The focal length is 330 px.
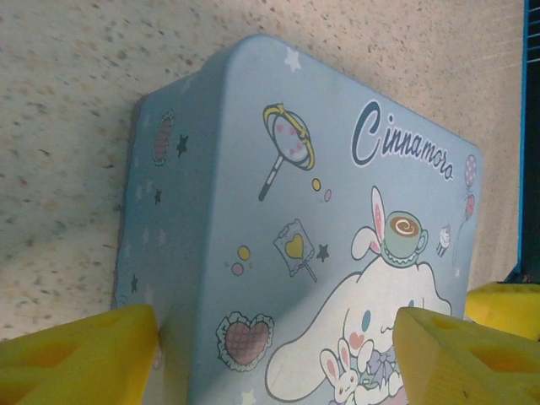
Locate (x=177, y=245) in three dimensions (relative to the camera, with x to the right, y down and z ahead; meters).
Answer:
(-0.025, 0.012, 0.089)

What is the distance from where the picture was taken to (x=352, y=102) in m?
0.11

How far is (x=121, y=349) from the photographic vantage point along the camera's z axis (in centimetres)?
7.4

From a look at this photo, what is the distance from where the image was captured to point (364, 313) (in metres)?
0.12

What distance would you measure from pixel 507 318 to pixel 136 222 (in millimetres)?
269

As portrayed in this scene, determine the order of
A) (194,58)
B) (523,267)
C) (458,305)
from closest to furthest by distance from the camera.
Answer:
(194,58) < (458,305) < (523,267)

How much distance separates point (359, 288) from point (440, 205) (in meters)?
0.07

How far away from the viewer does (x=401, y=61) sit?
262mm

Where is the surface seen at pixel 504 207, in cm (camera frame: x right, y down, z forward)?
(34.1, 0.7, 47.2)

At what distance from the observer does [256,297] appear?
0.287ft

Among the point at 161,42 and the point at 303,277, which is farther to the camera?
the point at 161,42

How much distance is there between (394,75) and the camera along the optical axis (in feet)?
0.84

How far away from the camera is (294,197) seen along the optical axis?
0.309ft

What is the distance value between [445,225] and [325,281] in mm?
88

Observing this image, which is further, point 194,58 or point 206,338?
point 194,58

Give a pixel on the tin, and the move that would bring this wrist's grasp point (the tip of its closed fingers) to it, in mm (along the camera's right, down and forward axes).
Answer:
(295, 228), offset (6, -27, 2)

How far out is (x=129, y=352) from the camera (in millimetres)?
78

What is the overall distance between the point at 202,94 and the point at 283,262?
5.1 cm
